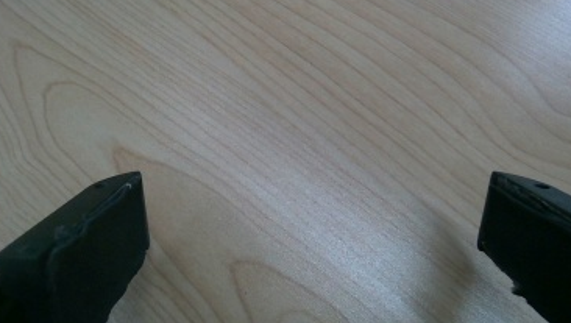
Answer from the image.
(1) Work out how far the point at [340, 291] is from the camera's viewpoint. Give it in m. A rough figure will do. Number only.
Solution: 0.10
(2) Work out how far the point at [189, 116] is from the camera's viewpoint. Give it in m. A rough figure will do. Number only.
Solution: 0.12
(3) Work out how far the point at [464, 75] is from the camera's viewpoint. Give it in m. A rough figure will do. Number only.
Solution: 0.13
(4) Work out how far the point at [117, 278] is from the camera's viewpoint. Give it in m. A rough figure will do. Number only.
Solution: 0.07
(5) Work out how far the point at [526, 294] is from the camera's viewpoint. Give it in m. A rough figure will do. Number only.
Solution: 0.07
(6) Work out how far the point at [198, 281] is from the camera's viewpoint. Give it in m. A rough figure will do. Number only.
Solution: 0.10
